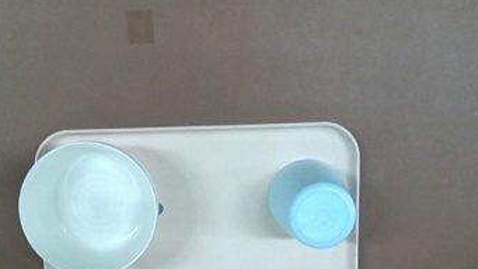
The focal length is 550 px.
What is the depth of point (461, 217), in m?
0.538
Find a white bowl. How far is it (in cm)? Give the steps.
Position in the image: (87, 201)
Edge pixels: (18, 208), (157, 208)
Apparent span = 157 − 18 = 139 px
Real span ≈ 11.8 cm
Distance = focal length × real span ÷ apparent span = 550 × 11.8 ÷ 139 = 46.7 cm
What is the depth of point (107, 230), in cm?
51.4
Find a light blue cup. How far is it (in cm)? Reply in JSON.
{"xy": [309, 196], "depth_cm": 43.7}
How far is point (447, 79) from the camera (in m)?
0.512
